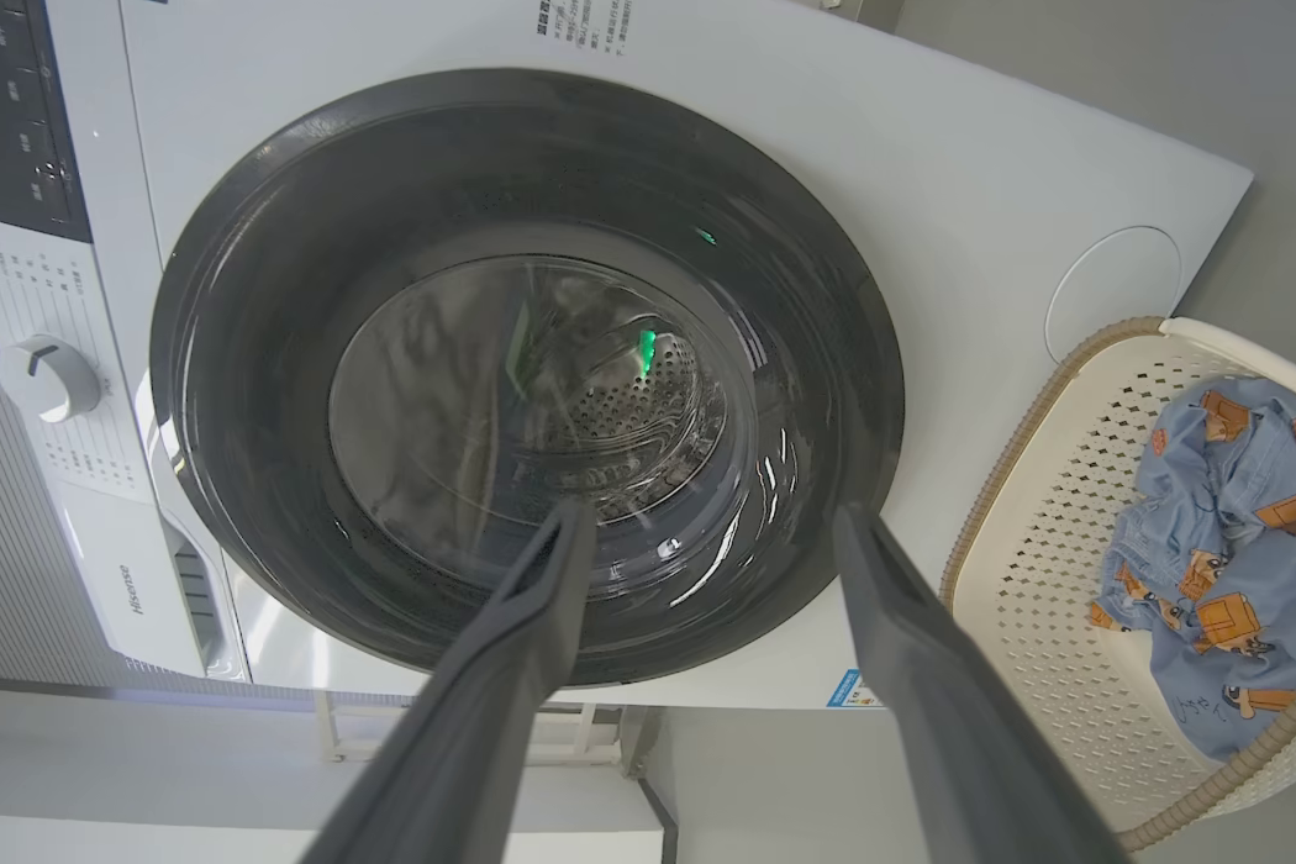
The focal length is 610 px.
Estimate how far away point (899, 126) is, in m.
0.34
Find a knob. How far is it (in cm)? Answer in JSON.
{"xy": [47, 377], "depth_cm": 34.1}
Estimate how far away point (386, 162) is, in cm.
28.3
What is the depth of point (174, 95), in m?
0.29
